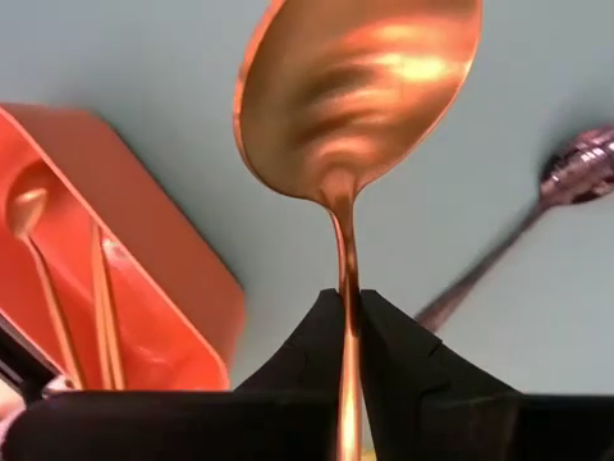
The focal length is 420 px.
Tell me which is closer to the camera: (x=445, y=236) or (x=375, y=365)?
(x=375, y=365)

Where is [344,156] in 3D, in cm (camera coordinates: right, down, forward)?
(1.0, -1.9, 10.9)

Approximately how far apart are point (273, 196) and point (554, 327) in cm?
19.7

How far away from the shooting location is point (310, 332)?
7.9cm

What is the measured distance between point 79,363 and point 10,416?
176 millimetres

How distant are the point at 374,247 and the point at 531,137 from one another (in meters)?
0.107

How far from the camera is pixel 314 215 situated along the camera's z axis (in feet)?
0.848

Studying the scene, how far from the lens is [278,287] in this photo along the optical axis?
284 millimetres

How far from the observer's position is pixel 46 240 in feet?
0.921

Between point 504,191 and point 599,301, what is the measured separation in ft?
0.309

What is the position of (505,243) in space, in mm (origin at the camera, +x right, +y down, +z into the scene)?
(119, 8, 246)

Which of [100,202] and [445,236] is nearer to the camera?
[100,202]

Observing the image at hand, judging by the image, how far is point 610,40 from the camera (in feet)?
0.651

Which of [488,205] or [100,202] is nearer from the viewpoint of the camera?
[100,202]

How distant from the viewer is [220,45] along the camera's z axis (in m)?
0.228

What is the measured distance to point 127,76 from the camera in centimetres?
24.3

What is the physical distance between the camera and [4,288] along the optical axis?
0.879ft

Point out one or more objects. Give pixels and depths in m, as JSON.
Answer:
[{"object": "red tray", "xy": [63, 243], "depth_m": 0.283}, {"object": "dark spoon", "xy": [541, 211], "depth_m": 0.235}, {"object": "copper spoon", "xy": [356, 95], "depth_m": 0.104}]
